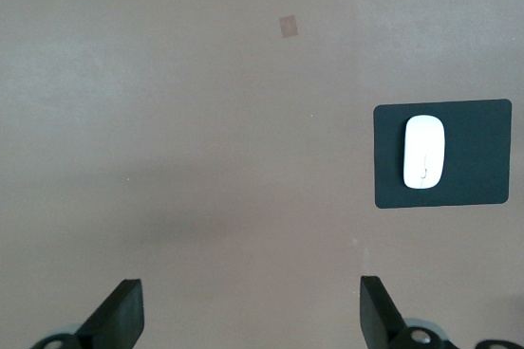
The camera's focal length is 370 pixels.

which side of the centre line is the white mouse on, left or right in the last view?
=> right
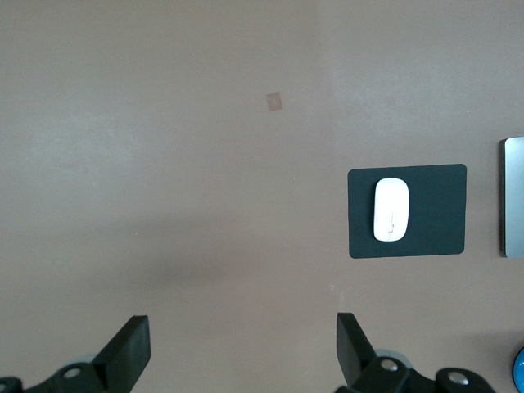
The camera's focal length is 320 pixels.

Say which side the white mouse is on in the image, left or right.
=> right
